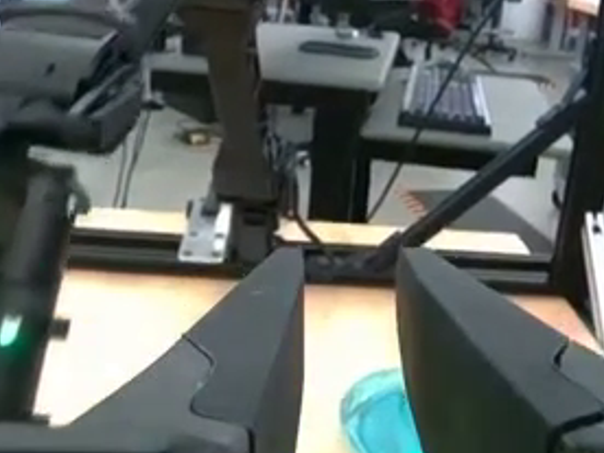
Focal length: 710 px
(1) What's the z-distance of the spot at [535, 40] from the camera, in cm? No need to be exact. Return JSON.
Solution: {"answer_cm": 574}
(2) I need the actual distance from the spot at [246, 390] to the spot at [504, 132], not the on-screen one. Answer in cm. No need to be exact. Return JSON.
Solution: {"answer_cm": 119}
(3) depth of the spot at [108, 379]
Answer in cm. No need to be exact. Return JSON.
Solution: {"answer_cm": 62}
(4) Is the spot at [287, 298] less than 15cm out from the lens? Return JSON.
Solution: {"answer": true}
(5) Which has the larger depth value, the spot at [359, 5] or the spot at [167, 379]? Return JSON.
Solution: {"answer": "spot at [359, 5]"}
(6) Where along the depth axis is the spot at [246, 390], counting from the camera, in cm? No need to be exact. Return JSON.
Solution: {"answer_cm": 6}
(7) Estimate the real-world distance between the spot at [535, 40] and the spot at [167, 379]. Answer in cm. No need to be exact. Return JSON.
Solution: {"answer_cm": 619}
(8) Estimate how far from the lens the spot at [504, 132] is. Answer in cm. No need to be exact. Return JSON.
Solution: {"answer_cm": 119}
